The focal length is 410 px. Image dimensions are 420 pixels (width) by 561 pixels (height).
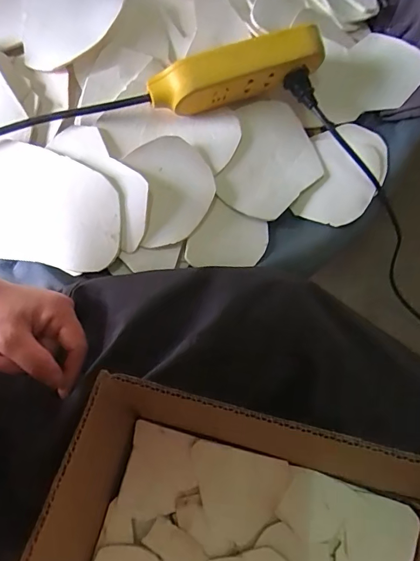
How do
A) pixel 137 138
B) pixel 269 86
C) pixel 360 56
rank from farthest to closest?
pixel 360 56
pixel 269 86
pixel 137 138

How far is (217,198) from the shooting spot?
1.417 ft

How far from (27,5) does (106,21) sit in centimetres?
12.6

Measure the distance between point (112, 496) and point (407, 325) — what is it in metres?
0.505

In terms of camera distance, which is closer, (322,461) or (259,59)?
(322,461)

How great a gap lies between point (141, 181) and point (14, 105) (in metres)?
0.152

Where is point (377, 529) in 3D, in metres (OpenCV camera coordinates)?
(0.126, 0.188, 0.313)

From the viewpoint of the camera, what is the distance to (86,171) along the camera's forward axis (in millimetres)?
401

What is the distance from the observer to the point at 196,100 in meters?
0.427

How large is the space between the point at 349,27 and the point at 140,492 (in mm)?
627

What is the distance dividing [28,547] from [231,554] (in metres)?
0.173

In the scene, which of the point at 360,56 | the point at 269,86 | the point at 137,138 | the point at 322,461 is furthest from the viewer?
the point at 360,56

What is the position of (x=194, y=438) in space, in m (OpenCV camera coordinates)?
(-0.013, 0.128, 0.337)

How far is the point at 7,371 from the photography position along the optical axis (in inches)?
12.68

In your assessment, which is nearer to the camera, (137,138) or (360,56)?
(137,138)

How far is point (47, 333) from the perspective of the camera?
31.9cm

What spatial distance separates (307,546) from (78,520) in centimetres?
17.6

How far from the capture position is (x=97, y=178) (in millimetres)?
399

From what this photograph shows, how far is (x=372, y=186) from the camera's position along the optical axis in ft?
1.494

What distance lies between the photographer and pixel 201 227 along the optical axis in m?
0.432

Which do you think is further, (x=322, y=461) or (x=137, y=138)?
(x=137, y=138)

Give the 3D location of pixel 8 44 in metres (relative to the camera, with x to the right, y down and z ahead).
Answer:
(-0.214, -0.250, 0.439)

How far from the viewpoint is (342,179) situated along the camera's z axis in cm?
46.0
